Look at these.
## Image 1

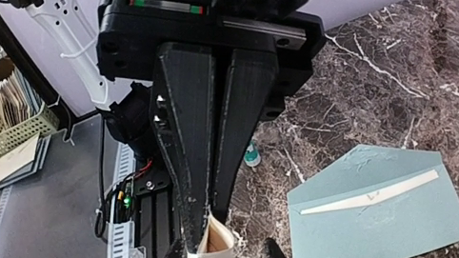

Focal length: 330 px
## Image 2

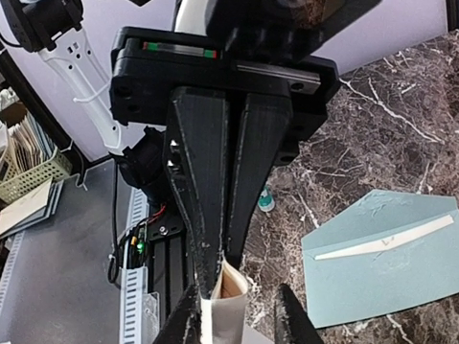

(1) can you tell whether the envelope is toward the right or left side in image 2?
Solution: right
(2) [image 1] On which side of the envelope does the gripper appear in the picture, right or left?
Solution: left
